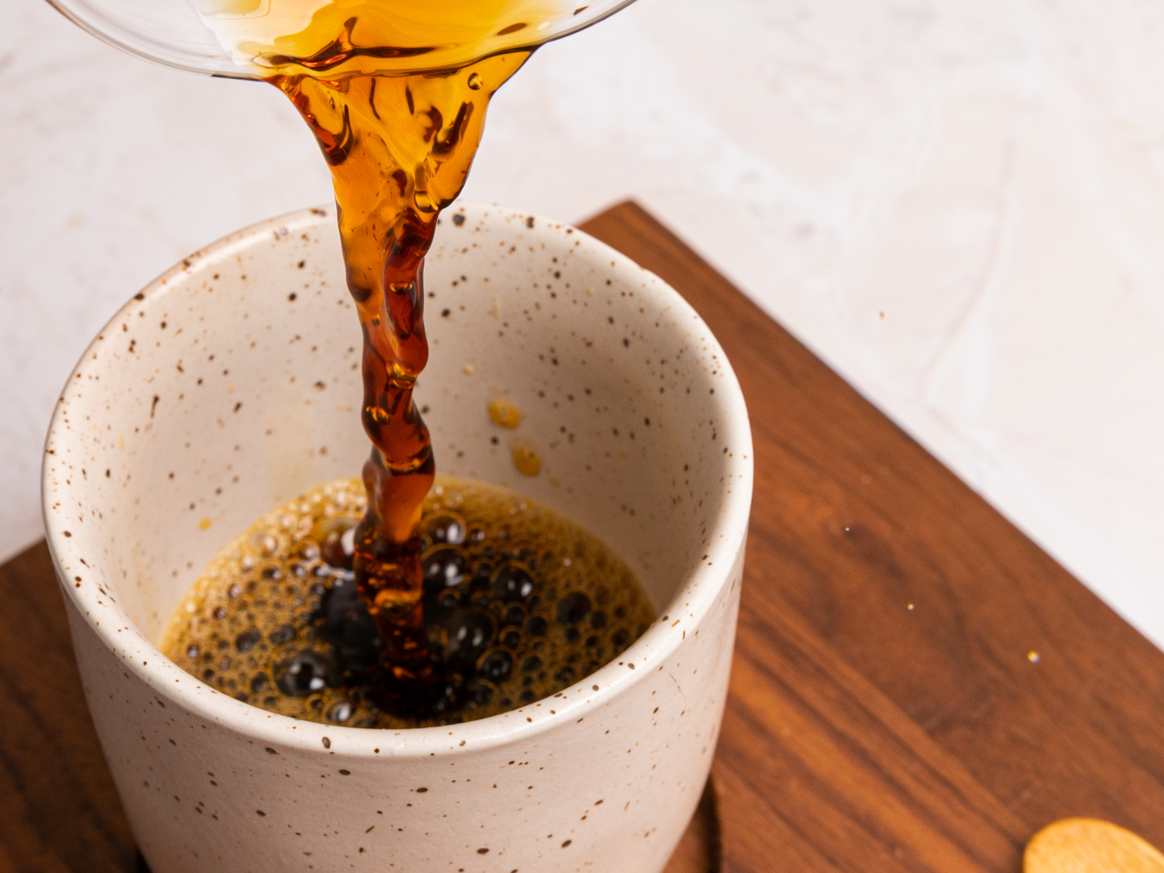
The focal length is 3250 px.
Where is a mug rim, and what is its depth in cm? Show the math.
Location: (424, 735)
Edge pixels: (56, 564), (751, 501)
Size in pixels = sqrt((751 - 56)^2 + (564 - 501)^2) = 698 px
Physical size: about 7.7 cm
Distance from the camera = focal length * physical size / size in pixels = 3250 * 7.7 / 698 = 35.9 cm
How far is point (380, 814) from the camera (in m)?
0.355
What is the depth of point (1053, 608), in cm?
45.1
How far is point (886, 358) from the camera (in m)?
0.511
